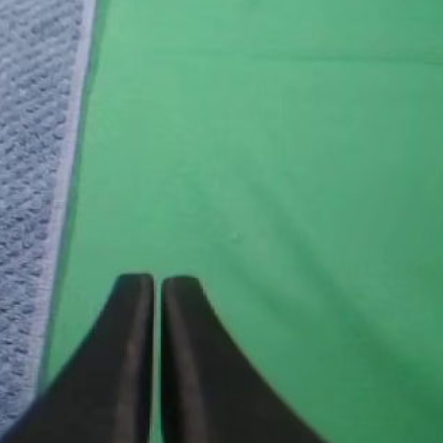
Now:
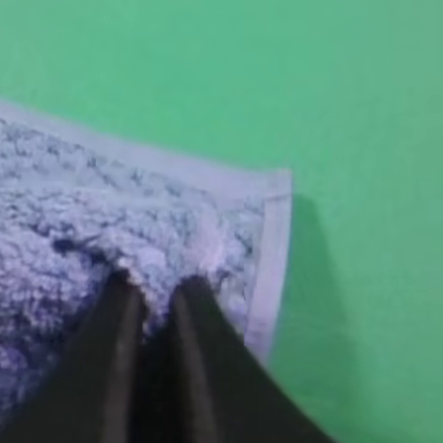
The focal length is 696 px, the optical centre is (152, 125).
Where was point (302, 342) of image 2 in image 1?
[99, 29]
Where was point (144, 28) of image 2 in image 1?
out of view
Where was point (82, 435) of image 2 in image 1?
on the gripper
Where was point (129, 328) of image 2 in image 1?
on the gripper
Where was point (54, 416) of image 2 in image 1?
on the gripper
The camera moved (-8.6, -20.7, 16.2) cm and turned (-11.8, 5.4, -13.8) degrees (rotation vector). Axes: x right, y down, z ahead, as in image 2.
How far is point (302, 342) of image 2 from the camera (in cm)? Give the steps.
Same point in image 1: (99, 29)
Lens distortion: small
With the camera's turn undone = (99, 29) rotated by (11.8, -5.4, 13.8) degrees = (72, -143)
Parallax in y = -143 - 342 = -485 px
Pixels from centre = -143 - 125 = -268 px
Depth = (focal length * move down - pixels from centre * move ahead) / parallax = (696 * (-20.7) - (-268) * 16.2) / (-485) = (-14407.2 - (-4341.6)) / (-485) = -10065.6 / (-485) = 20.8 cm
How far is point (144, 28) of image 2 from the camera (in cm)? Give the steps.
Same point in image 1: out of view, so can't triangulate
Depth by eye ≈ 22.4 cm
